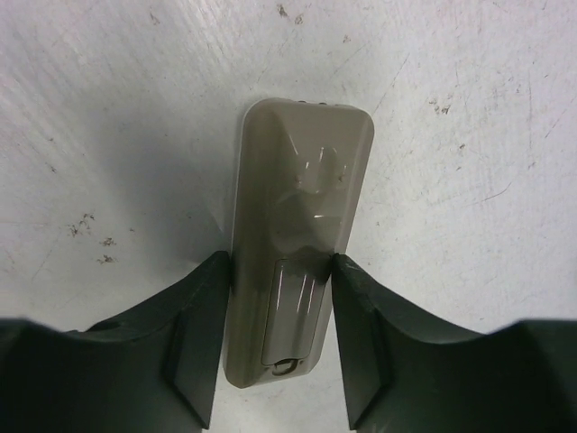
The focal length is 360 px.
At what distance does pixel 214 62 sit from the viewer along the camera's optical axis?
0.377ft

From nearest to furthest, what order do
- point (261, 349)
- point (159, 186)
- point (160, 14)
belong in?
1. point (160, 14)
2. point (159, 186)
3. point (261, 349)

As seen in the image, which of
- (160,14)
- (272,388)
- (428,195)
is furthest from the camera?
(272,388)

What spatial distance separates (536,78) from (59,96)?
19.9 centimetres

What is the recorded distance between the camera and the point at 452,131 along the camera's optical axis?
16.3 cm

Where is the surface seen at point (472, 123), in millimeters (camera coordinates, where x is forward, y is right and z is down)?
(166, 88, -43)

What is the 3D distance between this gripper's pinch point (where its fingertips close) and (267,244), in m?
0.02

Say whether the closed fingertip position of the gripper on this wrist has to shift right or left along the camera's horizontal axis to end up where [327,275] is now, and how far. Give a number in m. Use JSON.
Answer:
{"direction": "right", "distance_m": 0.020}

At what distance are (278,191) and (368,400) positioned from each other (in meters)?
0.07

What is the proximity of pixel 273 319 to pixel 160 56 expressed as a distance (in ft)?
0.34

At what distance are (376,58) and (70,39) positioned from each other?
4.01 inches

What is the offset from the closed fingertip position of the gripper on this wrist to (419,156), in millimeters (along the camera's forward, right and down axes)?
(14, 64, -46)

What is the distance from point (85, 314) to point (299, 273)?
0.09 metres

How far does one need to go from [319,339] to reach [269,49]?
0.12 meters

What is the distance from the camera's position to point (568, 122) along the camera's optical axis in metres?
0.19

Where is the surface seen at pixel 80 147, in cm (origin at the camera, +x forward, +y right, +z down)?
(11.2, -6.6, -2.2)

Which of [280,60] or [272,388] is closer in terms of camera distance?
[280,60]

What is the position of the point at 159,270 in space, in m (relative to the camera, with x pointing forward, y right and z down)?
(0.142, -0.051, 0.022)

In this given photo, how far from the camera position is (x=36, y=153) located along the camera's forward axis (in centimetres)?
10.9

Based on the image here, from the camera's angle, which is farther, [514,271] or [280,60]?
[514,271]

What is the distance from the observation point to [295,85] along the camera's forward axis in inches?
5.03

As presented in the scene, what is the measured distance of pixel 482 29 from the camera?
0.474ft

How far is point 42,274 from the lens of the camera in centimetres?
12.7

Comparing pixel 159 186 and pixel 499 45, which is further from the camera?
pixel 499 45

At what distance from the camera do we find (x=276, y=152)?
0.11 meters

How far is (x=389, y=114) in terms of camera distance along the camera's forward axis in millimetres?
147

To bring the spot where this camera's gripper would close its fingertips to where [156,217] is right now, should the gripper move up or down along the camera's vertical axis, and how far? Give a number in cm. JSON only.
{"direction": "up", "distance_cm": 1.8}
